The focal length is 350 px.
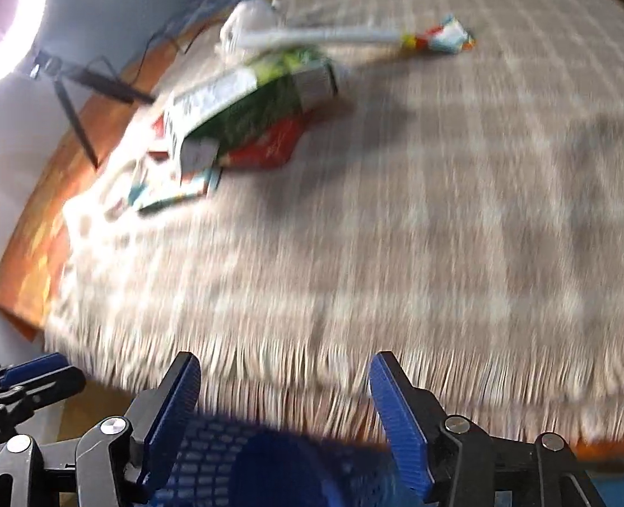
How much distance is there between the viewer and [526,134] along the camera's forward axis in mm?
167

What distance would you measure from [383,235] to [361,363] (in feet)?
0.220

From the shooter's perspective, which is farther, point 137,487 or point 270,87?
point 270,87

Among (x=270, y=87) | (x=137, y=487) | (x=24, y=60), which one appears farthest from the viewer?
(x=24, y=60)

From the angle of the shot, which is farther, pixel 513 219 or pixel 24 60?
pixel 24 60

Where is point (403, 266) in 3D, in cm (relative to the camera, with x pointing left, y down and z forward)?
(-4.5, 0.6, 16.7)

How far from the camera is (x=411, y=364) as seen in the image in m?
0.144

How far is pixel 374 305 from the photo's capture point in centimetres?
16.4

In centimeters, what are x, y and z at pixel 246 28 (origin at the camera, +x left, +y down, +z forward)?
(6.2, -23.0, 29.2)

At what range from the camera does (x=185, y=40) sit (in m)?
0.548

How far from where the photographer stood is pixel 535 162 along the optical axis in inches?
6.21

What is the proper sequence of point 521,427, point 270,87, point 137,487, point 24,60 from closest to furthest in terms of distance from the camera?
point 137,487 → point 521,427 → point 270,87 → point 24,60

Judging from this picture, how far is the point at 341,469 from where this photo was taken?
18.3cm

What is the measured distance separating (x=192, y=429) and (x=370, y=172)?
304 mm

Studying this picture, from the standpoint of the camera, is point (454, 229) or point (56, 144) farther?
point (56, 144)

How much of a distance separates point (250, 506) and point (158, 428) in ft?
1.370

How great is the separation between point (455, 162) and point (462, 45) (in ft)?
0.434

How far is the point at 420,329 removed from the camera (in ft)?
0.493

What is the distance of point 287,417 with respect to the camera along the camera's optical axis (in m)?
0.157

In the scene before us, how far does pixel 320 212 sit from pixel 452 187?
0.252 ft

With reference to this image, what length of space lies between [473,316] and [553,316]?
4.0 cm

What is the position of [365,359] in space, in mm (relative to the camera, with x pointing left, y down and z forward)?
(-25, 49, 154)

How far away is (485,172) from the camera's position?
168 millimetres
